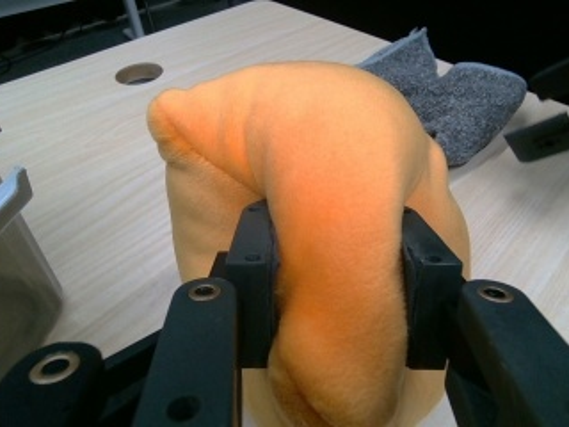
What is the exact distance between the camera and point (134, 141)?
33.0 cm

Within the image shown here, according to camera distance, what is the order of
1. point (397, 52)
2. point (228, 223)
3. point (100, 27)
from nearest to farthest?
point (228, 223), point (397, 52), point (100, 27)

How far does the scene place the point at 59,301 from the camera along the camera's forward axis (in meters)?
0.22

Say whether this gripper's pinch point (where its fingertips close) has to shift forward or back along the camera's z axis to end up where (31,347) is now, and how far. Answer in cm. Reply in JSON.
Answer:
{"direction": "forward", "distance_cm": 9.0}

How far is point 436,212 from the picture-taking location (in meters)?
0.12

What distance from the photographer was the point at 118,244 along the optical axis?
0.828 feet

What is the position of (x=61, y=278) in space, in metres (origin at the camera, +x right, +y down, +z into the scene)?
(-0.135, 0.039, 0.235)

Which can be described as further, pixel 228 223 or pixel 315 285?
pixel 228 223

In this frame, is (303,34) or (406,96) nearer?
(406,96)

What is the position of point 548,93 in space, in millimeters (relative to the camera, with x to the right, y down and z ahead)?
(217, -99, 309)

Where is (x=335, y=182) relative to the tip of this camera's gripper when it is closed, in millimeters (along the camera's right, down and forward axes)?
(-1, -14, -30)

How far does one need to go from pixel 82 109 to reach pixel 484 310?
0.39m

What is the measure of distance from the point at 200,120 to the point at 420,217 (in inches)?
2.60

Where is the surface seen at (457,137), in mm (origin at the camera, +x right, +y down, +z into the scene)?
(133, -58, 292)

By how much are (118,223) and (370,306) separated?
229 mm

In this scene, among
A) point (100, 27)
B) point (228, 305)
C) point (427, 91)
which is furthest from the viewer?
point (100, 27)

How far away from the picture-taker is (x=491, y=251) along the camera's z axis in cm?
24.0

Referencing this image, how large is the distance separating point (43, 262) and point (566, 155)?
14.66 inches

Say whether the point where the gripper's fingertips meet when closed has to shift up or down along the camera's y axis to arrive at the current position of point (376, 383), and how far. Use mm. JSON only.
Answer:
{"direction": "down", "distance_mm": 27}

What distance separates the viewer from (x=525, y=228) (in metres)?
0.25

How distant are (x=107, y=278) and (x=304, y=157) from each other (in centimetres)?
19.2

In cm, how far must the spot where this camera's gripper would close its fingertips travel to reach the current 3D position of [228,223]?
3.3

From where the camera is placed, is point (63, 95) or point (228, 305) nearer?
point (228, 305)

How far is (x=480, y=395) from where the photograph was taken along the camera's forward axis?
69mm

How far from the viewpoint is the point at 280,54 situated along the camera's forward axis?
439mm

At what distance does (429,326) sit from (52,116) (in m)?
0.39

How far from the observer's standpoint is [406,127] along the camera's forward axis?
0.09 metres
